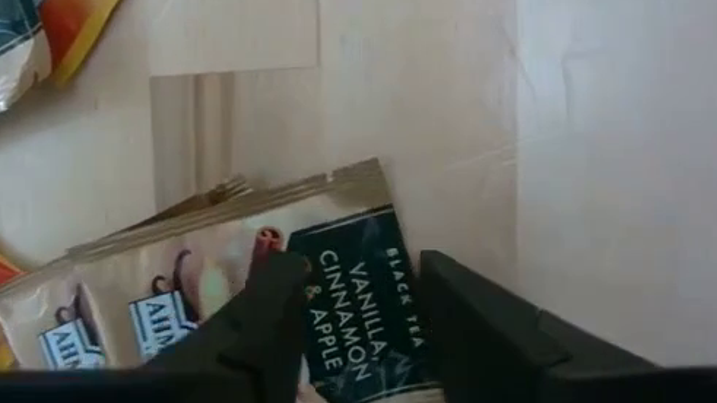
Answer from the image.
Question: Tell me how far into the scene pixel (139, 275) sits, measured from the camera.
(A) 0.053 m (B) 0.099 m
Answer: B

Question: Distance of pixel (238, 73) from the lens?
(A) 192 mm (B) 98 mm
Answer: B

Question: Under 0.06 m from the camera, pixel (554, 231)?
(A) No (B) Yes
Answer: A

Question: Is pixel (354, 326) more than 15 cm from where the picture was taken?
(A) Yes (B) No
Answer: B

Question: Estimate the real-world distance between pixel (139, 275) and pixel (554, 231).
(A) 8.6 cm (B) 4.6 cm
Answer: A

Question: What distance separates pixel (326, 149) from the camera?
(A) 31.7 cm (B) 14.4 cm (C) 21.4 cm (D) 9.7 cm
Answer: D

